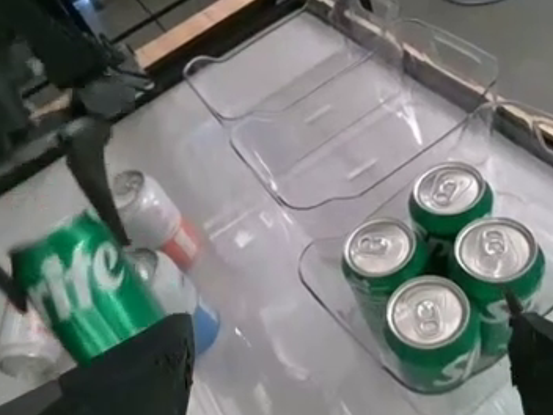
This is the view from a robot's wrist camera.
1. Tool tip moves 30 centimetres along its heading. Still short of the green can at (95, 301) afterwards? Reply YES or NO.
NO
2. Tool tip moves 10 centimetres along its heading. Still short of the silver-topped can at (498, 261) afterwards? Reply YES or NO.
YES
3. My fingers vs the silver-topped can at (498, 261): how far apart, left to right, in centimetres?
Right 11.7 centimetres
4. How far across, left or right, is the green can at (95, 301) from the jaws, in centimetres?
Left 13.8 centimetres
